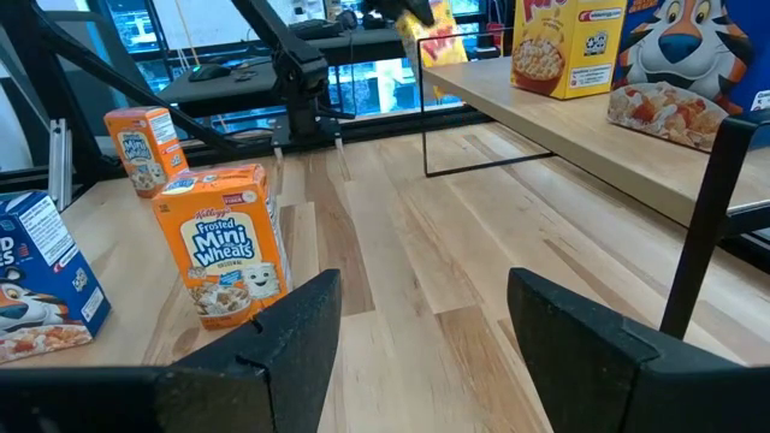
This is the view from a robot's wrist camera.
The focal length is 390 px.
**Question:** How far are the pincers' tips from the blue cereal box at (54, 306)? Tell me briefly.
**Answer:** The gap is 0.33 meters.

